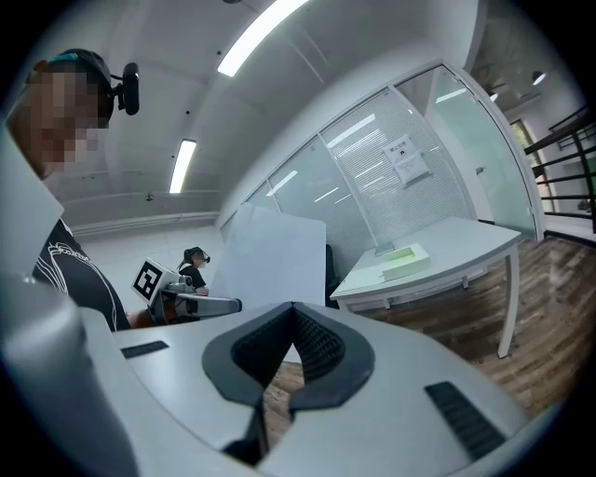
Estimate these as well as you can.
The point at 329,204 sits 1.8 m from the camera.
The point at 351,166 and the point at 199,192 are 3.6 m apart.
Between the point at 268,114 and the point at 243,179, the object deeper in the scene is the point at 243,179.
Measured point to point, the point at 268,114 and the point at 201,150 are 1.6 m apart.
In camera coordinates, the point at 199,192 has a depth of 3.1 m.
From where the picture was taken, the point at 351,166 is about 1.5 m away.
